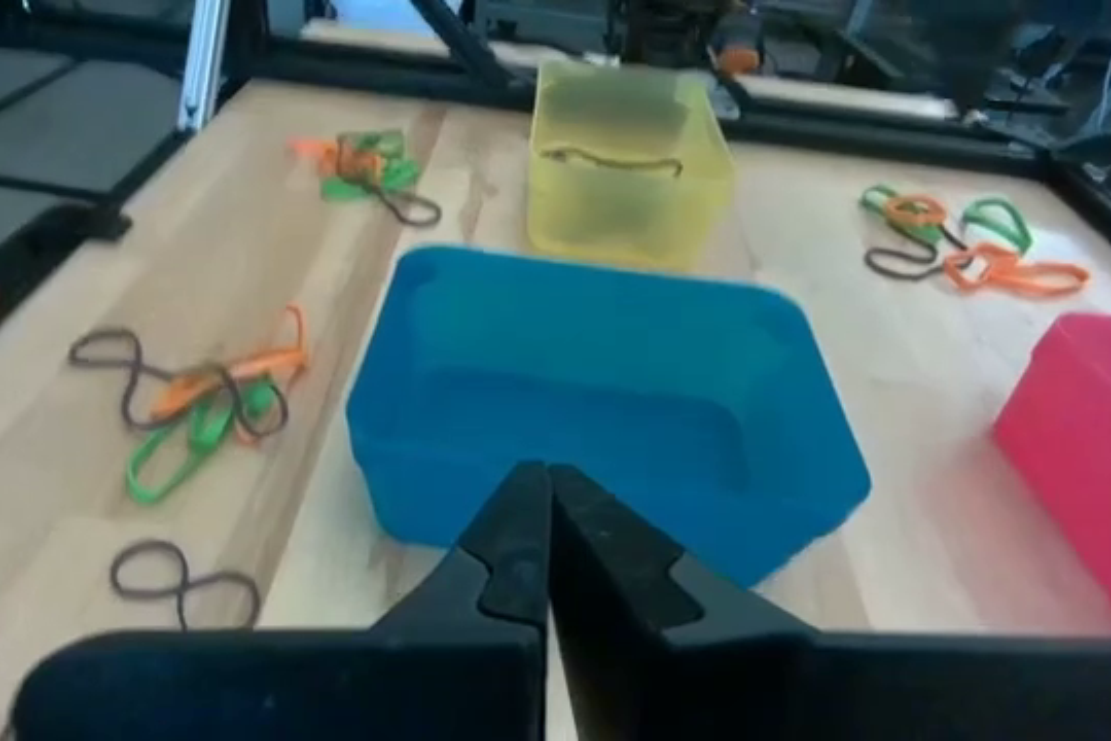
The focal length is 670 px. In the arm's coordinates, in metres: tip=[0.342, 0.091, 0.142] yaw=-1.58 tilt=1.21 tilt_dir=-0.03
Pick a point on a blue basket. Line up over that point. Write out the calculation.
Blue basket: pixel (640, 377)
Going straight down, the gripper lands: below the image
Gap right in the image ≈ 0.075 m
Gap up in the image ≈ 0.188 m
Image right, in the arm's axes = (cos(yaw), sin(yaw)) = (cos(-1.58), sin(-1.58)) = (-0.009, -1.000)
Image up, in the arm's axes = (-sin(yaw), cos(yaw)) = (1.000, -0.009)
Move = gap right · image right + gap up · image up = 0.075 · (-0.009, -1.000) + 0.188 · (1.000, -0.009) = (0.187, -0.077) m
New position = tip + move = (0.342, 0.091) + (0.187, -0.077) = (0.529, 0.014) m
Distance to move = √(0.187² + (-0.077)²) = 0.202 m
Lined up already (within 0.02 m)? 0.202 ≥ 0.02, so no
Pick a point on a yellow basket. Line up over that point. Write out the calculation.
Yellow basket: pixel (618, 217)
Going straight down, the gripper lands: below the image
Gap right in the image ≈ 0.076 m
Gap up in the image ≈ 0.308 m
Image right, in the arm's axes = (cos(yaw), sin(yaw)) = (cos(-1.58), sin(-1.58)) = (-0.009, -1.000)
Image up, in the arm's axes = (-sin(yaw), cos(yaw)) = (1.000, -0.009)
Move = gap right · image right + gap up · image up = 0.076 · (-0.009, -1.000) + 0.308 · (1.000, -0.009) = (0.307, -0.079) m
New position = tip + move = (0.342, 0.091) + (0.307, -0.079) = (0.649, 0.012) m
Distance to move = √(0.307² + (-0.079)²) = 0.317 m
Lined up already (within 0.02 m)? 0.317 ≥ 0.02, so no
